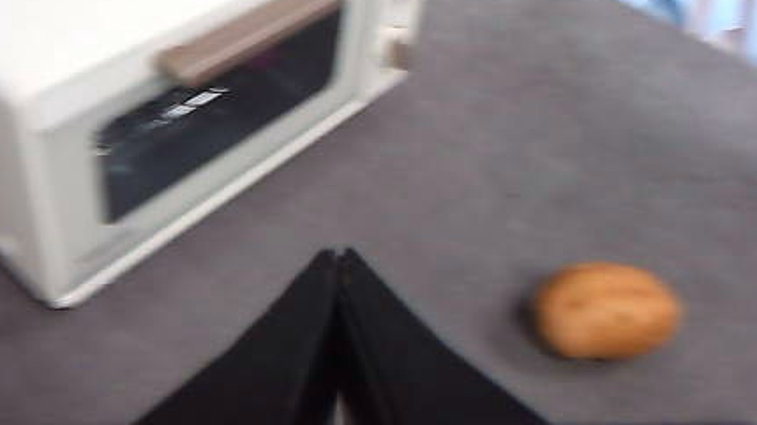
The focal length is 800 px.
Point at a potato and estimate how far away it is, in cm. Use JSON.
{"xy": [607, 311], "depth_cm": 52.2}
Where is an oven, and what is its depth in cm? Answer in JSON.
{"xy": [138, 27], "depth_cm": 43.6}
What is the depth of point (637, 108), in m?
0.770
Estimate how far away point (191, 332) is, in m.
0.530
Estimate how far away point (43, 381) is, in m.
0.493
